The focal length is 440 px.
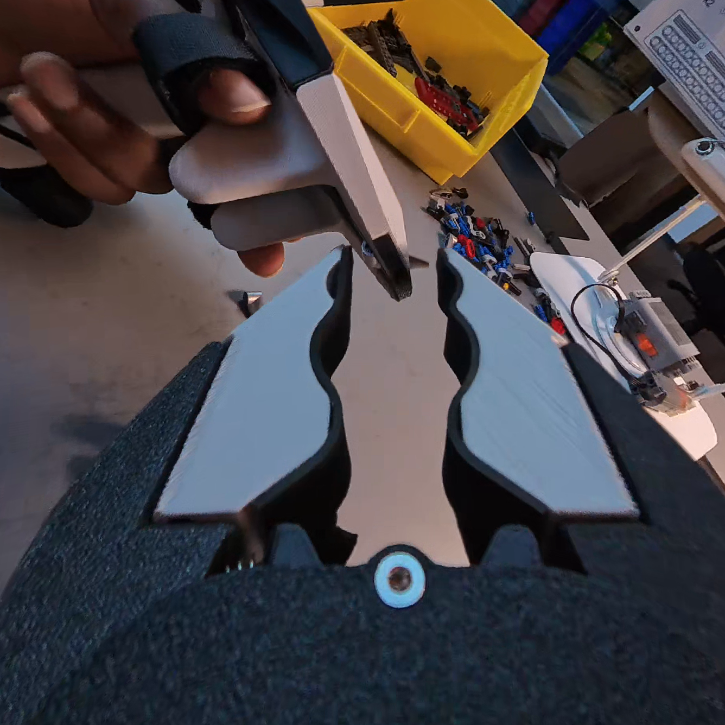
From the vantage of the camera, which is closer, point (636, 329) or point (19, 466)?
point (19, 466)

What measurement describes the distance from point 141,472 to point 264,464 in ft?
0.06

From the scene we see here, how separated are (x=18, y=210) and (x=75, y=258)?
0.099 feet

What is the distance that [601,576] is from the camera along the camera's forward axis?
58mm

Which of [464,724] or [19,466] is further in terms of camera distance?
[19,466]

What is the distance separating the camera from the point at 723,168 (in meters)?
0.27

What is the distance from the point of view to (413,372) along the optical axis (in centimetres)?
26.2

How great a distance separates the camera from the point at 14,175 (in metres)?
0.17

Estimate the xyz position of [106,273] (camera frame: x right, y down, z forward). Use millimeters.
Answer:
(-110, -42, 198)

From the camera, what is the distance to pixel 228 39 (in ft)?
0.38

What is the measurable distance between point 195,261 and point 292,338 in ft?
0.49

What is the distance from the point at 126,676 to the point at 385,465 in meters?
0.18

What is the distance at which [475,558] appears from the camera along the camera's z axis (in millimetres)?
222

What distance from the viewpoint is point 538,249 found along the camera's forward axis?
0.43 metres

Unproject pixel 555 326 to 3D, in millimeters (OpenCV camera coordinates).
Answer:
(170, -34, 365)

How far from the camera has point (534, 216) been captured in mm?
469

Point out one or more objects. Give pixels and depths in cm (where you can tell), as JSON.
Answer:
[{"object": "wired motor", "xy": [640, 338], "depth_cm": 39.1}, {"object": "yellow bin", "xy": [499, 95]}]
